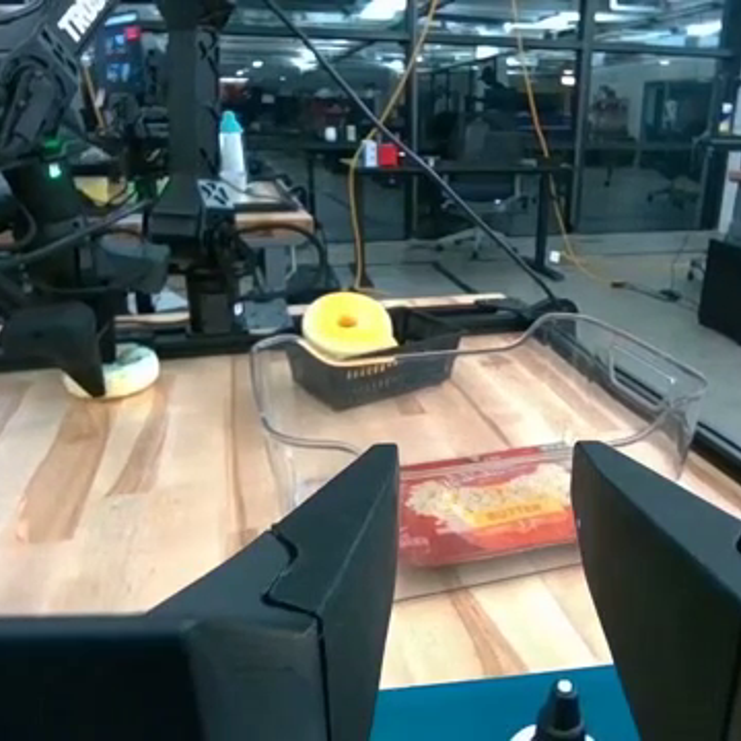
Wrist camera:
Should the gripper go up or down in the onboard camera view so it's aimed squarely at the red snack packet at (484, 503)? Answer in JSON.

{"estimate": "down"}

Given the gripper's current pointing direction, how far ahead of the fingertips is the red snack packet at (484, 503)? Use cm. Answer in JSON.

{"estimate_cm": 26}

